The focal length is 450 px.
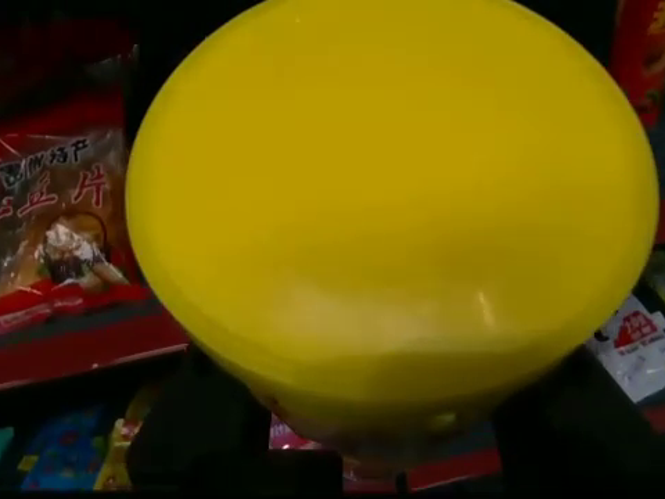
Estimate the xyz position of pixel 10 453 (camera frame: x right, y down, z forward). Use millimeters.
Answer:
(-668, 425, 933)

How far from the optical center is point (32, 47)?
1.862 ft

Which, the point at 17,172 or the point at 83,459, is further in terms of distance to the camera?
the point at 83,459

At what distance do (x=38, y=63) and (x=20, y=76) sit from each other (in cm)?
2.9

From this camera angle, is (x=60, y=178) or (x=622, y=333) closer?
(x=60, y=178)

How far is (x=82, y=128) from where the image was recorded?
513 millimetres

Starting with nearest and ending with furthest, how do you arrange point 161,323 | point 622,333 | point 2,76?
point 161,323, point 2,76, point 622,333

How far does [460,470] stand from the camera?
0.675 metres

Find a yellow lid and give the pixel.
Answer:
(391,207)

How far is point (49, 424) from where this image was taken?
880mm

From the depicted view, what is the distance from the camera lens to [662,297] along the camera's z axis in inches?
31.80

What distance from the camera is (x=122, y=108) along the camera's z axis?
1.769ft

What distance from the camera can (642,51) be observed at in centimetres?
49.5

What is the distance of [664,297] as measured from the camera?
80.6cm

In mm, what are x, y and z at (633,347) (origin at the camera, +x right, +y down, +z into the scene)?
(497, 161, 722)

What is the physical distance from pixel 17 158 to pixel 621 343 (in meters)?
0.900

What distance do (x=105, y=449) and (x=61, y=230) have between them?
54.2cm

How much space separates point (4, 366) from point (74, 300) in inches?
3.66
